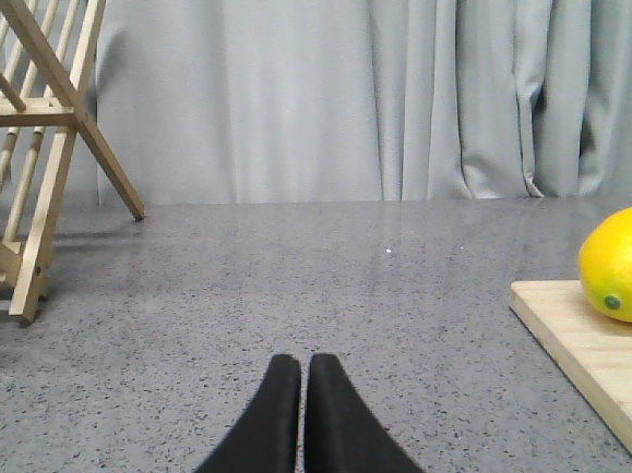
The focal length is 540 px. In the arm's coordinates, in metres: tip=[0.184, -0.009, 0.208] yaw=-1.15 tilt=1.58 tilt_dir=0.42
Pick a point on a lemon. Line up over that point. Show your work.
Lemon: pixel (616, 256)
Where the gripper would land: below the picture
Error right in the picture ≈ 0.181 m
Error up in the picture ≈ 0.190 m
Picture right, in the arm's axes = (cos(yaw), sin(yaw)) = (cos(-1.15), sin(-1.15)) = (0.408, -0.913)
Picture up, in the arm's axes = (-sin(yaw), cos(yaw)) = (0.913, 0.408)
Move = error right · picture right + error up · picture up = 0.181 · (0.408, -0.913) + 0.190 · (0.913, 0.408) = (0.247, -0.088) m
Target = tip + move = (0.184, -0.009) + (0.247, -0.088) = (0.431, -0.097) m
Distance to move = √(0.247² + (-0.088)²) = 0.262 m
Already lined up (within 0.02 m)? 0.262 ≥ 0.02, so no
